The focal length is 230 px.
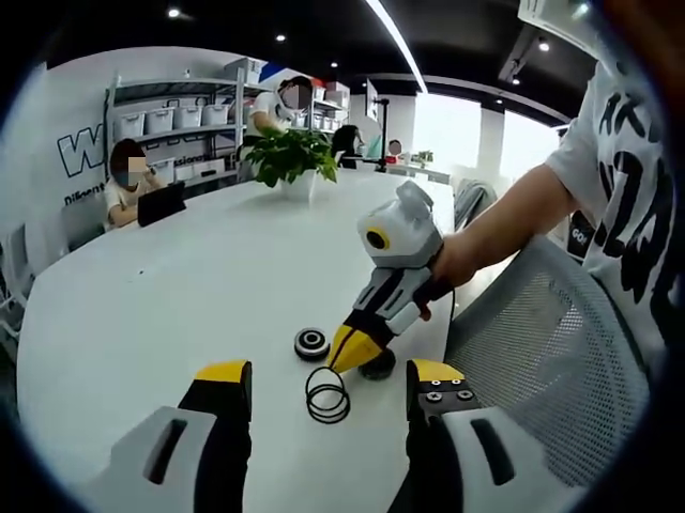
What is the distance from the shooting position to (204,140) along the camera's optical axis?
2.250 m

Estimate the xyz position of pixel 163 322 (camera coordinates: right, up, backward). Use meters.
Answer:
(-0.281, -0.099, -0.271)

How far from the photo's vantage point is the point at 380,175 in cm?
166.4

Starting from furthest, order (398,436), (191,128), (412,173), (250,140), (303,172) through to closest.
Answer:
(412,173) → (191,128) → (250,140) → (303,172) → (398,436)

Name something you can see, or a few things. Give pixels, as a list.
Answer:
- grey mesh chair (557, 353)
- rings (328, 395)

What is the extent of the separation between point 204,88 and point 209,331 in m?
2.808

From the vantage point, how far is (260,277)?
40.2 centimetres

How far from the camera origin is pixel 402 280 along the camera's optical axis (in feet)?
0.731

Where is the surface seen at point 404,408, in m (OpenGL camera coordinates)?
(0.069, -0.159, -0.197)

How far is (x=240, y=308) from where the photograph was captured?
324mm

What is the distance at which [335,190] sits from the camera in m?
1.061

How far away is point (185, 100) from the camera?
1738 mm

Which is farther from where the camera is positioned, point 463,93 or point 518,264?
point 463,93

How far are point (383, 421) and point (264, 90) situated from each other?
3231 mm

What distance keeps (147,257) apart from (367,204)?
78.0 centimetres

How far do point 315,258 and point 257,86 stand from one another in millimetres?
2771

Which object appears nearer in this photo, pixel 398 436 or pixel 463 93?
pixel 398 436

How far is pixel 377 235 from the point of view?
222 mm
